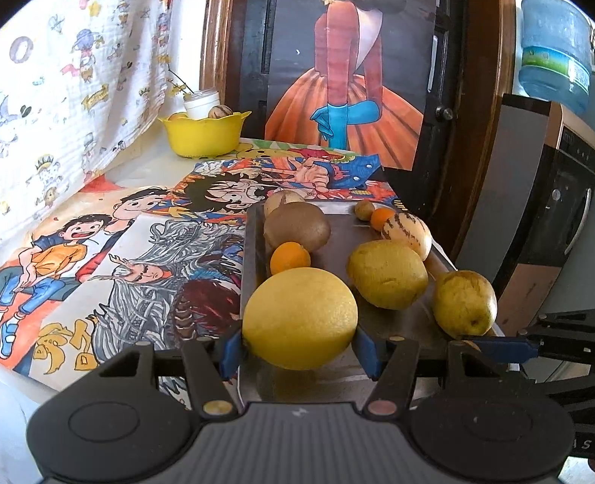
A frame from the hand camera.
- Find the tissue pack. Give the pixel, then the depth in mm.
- Tissue pack not found.
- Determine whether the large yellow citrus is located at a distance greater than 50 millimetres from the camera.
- Yes.
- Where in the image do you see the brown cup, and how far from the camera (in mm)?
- No brown cup in view.
